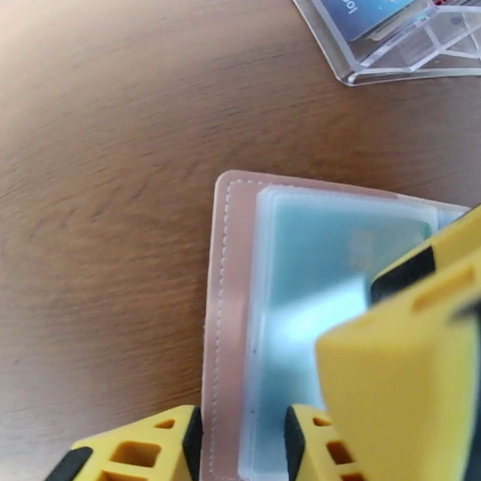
### pointing at the blue card at (354, 17): required horizontal and vertical move
A) 3.7 centimeters to the right; 11.7 centimeters up
B) 3.7 centimeters to the right; 11.7 centimeters down
C) 3.7 centimeters to the left; 11.7 centimeters down
D) 3.7 centimeters to the left; 11.7 centimeters up
A

### What's the forward offset of the blue card at (354, 17) from the fingertips along the tool axis?
A) 3.2 centimeters
B) 6.7 centimeters
B

